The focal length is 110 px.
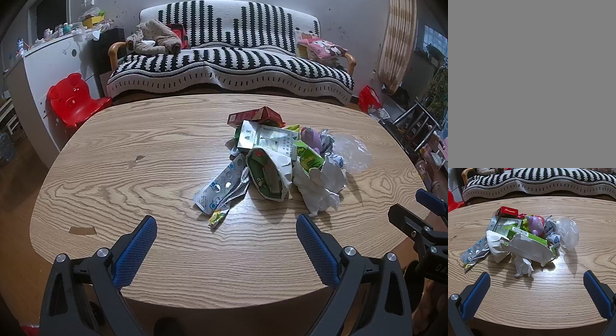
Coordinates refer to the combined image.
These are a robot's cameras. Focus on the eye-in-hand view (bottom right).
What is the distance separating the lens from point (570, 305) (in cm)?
20.4

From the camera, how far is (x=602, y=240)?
11.75 inches

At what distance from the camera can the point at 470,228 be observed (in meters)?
0.409

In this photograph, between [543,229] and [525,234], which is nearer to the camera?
[525,234]

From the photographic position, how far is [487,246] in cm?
31.0

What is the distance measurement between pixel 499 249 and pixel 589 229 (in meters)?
0.282

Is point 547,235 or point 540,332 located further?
point 547,235

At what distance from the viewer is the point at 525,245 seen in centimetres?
23.7

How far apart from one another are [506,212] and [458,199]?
62.68 inches

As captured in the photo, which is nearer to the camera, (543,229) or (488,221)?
(543,229)

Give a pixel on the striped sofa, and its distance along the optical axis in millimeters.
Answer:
[544,173], 797 millimeters

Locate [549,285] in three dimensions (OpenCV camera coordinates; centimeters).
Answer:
(3.8, 7.4, 23.9)

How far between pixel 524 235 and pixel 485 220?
10.99 inches

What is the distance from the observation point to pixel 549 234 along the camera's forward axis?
0.987ft

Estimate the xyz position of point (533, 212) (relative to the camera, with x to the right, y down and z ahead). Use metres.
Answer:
(0.005, -0.156, 0.429)

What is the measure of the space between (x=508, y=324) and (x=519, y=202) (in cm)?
48.9

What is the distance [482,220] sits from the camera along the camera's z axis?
0.436 meters

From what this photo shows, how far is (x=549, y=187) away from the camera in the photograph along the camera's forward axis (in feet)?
2.735
